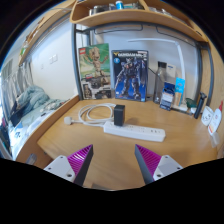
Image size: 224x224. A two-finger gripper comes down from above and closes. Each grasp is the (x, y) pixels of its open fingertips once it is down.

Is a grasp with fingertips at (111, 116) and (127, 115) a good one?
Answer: Yes

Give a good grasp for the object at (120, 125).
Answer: [[111, 118], [128, 113]]

